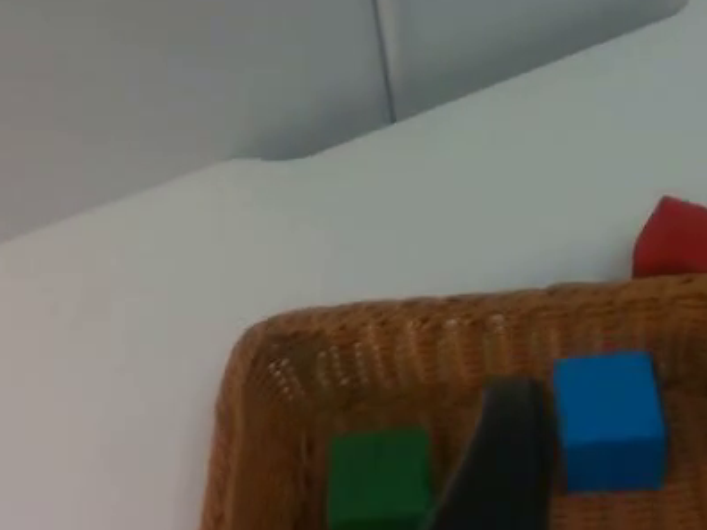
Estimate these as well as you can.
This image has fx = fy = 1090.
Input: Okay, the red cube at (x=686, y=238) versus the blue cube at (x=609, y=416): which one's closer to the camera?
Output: blue cube
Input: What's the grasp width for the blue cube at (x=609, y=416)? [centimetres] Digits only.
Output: 5.1
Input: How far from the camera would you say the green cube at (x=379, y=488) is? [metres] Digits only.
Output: 0.511
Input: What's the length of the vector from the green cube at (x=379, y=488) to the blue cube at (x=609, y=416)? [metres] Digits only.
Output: 0.115
